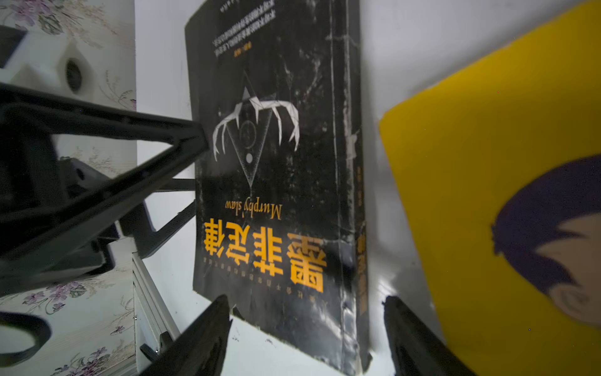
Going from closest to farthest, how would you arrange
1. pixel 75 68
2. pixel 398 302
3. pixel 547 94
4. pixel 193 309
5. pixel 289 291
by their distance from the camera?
pixel 547 94, pixel 398 302, pixel 289 291, pixel 75 68, pixel 193 309

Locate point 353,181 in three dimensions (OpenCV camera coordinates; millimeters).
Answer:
(24, -2, 98)

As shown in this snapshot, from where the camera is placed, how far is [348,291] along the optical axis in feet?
0.33

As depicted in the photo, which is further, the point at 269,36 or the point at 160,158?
the point at 269,36

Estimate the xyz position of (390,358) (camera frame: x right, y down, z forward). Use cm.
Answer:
(4.4, 8.0, 10.5)

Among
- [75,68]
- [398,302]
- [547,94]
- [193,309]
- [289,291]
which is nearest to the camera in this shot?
[547,94]

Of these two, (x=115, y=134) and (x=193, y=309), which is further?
(x=193, y=309)

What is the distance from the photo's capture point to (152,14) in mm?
285

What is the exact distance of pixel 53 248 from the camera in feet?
0.25

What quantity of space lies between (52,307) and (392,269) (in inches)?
25.56

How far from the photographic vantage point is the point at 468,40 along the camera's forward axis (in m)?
0.08

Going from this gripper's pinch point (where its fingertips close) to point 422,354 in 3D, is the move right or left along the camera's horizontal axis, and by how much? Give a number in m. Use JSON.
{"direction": "right", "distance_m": 0.037}

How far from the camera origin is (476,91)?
0.07 meters

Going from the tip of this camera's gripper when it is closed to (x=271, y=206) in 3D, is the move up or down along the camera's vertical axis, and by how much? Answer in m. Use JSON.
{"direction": "up", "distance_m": 0.039}

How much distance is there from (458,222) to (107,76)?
1.736 ft

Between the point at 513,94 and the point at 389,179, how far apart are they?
0.157 ft

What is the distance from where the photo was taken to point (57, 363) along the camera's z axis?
44.6cm

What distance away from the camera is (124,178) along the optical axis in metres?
0.09

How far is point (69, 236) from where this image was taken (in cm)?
7.8

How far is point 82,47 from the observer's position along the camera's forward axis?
0.34 metres

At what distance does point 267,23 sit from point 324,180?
97 millimetres

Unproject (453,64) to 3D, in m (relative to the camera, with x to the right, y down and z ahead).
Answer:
(0.058, -0.044, 0.082)

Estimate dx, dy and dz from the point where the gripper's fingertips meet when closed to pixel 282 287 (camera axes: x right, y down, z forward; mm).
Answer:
(-13, 6, 31)

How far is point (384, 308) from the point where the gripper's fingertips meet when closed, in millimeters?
40

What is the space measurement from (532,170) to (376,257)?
6.5 cm

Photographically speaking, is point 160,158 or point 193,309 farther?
point 193,309

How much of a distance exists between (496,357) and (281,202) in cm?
10.5
